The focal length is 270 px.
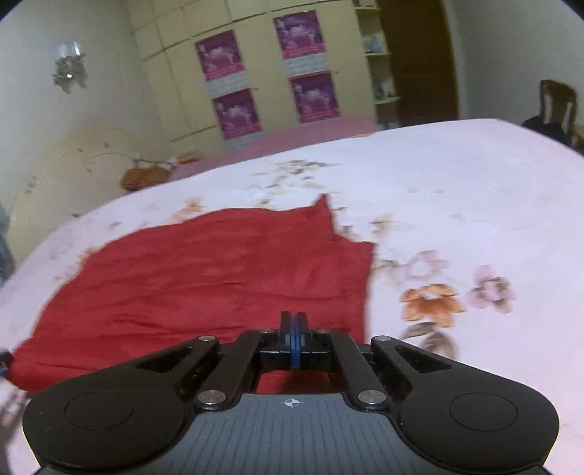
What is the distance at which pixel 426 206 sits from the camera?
371 millimetres

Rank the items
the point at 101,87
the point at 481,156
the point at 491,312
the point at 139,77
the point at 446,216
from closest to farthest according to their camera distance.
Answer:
the point at 491,312 → the point at 446,216 → the point at 481,156 → the point at 101,87 → the point at 139,77

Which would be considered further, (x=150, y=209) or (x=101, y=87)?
(x=101, y=87)

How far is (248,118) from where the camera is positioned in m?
2.370

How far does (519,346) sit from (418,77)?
3149 millimetres

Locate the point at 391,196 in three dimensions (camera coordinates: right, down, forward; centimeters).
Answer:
(15.6, -8.8, 41.8)

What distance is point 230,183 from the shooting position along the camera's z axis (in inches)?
25.27

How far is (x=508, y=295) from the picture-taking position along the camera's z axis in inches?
8.38

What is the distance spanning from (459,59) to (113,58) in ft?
11.284

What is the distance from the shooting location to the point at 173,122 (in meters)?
2.329

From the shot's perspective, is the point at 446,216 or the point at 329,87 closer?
the point at 446,216

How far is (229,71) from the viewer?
207.0cm

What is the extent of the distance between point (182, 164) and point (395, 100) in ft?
7.454

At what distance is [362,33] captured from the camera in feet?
6.780

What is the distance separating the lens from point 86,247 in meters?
0.593

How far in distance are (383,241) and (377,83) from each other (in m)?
2.827

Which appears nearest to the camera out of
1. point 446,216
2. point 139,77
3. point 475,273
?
point 475,273

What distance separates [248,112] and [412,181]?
7.601ft

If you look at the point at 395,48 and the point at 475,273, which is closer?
the point at 475,273

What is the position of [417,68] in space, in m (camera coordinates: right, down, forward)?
(1.325, -1.978, 2.267)

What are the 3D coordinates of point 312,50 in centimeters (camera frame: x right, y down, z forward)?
(15.9, -177.4, 195.8)

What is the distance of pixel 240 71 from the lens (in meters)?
2.075

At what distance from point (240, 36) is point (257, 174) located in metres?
2.133
